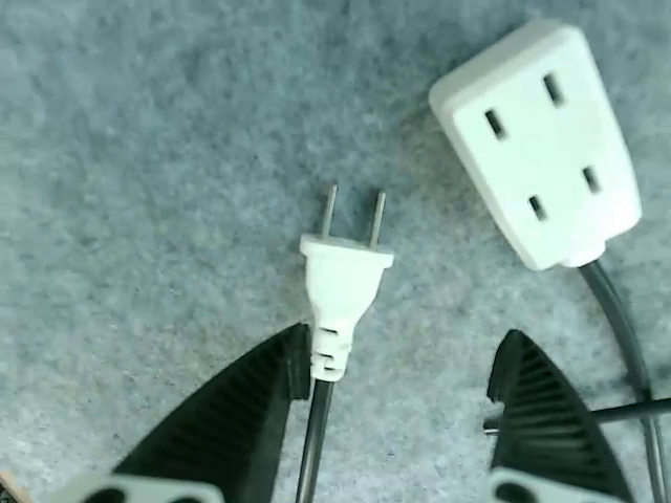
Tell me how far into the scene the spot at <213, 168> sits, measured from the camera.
Maybe 12.0 centimeters.
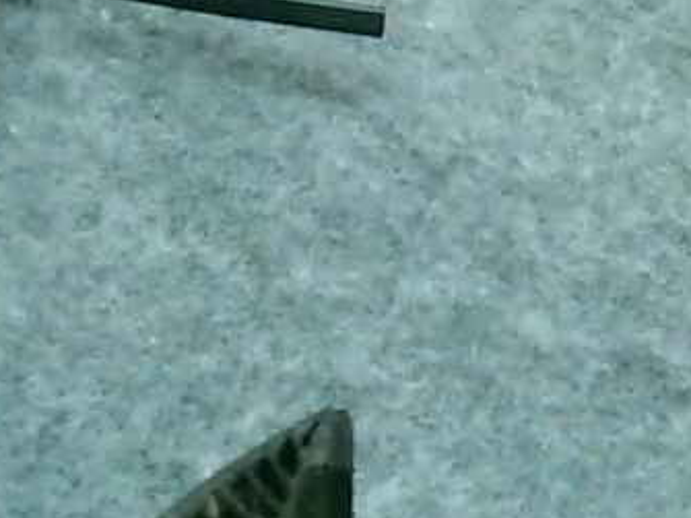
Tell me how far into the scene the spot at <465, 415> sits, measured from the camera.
Maybe 15.4 centimeters.
